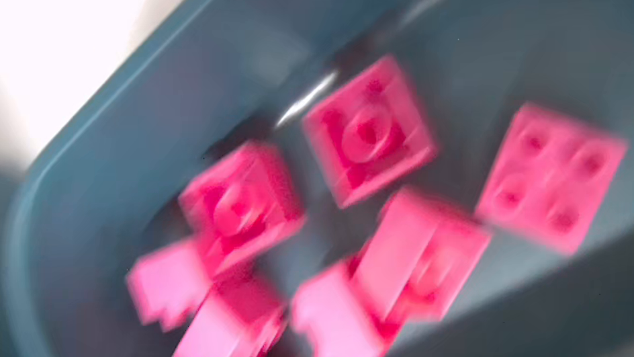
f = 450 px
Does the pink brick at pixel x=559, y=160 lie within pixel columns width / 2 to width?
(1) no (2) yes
2
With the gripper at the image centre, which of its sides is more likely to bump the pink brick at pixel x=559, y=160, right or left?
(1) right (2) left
1
